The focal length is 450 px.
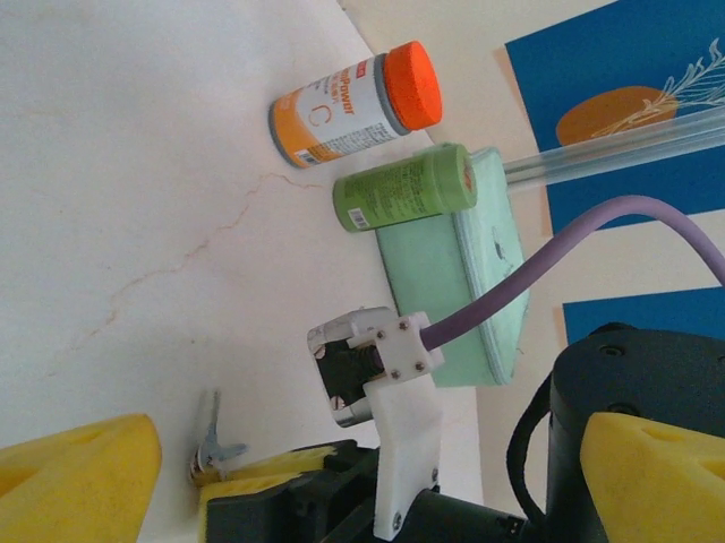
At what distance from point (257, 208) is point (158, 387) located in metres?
0.126

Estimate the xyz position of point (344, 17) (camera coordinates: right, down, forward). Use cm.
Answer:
(-1.9, -25.2, 44.3)

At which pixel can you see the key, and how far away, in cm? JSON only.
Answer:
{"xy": [212, 434], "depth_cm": 22.3}

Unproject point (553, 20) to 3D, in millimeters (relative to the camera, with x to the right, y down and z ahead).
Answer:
(215, -281, 499)

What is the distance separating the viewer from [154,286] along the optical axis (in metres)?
0.209

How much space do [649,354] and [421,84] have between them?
0.204 m

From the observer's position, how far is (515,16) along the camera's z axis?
49.5 cm

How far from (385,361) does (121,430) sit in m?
0.090

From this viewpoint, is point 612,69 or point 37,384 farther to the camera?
point 612,69

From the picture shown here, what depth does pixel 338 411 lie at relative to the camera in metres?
0.163

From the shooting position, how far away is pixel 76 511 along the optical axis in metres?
0.069

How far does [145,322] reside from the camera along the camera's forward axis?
202 millimetres

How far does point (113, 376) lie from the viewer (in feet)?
0.608

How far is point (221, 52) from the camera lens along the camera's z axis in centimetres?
27.5

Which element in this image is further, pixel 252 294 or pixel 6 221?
pixel 252 294

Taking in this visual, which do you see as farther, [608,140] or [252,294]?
[608,140]

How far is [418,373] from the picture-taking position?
0.150 metres

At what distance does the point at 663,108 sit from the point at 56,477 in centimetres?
77.8
